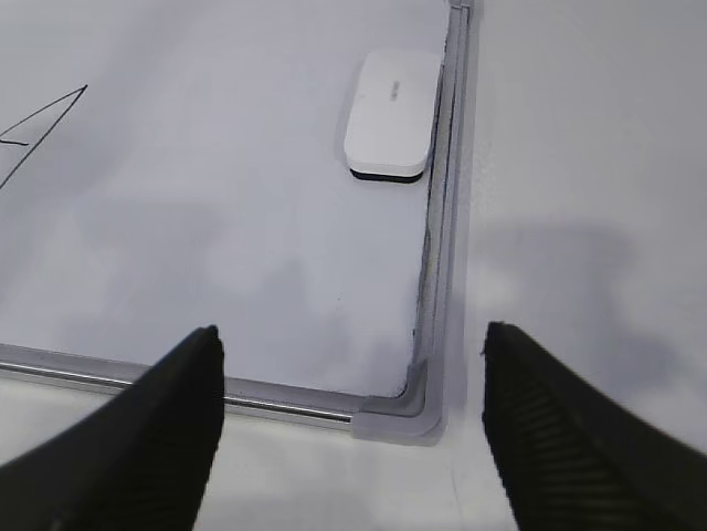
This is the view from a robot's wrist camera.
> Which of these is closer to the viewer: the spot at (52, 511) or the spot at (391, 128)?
the spot at (52, 511)
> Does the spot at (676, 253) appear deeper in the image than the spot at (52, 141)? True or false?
false
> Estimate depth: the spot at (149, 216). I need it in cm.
about 38.9 centimeters
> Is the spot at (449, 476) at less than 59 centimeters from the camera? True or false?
true
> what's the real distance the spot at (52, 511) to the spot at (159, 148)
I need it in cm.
about 40.2 centimeters
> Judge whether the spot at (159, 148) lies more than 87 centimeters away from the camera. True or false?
false
